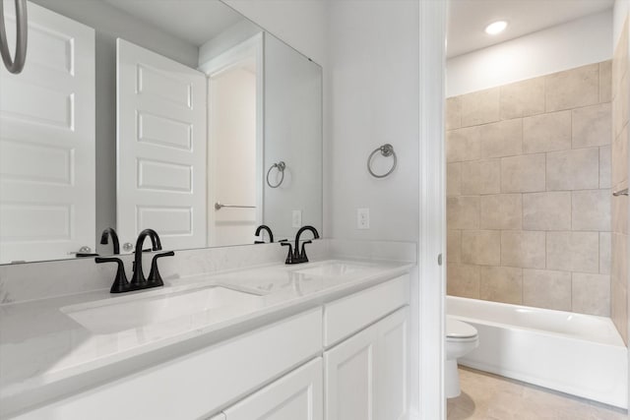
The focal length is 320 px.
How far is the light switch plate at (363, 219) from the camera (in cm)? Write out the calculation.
Endpoints: (363, 208), (363, 229)
Real span ≈ 11.3 cm
Apparent span = 229 - 208 = 21 px
Distance from the camera = focal length × real span / apparent span = 320 × 11.3 / 21 = 172.2 cm
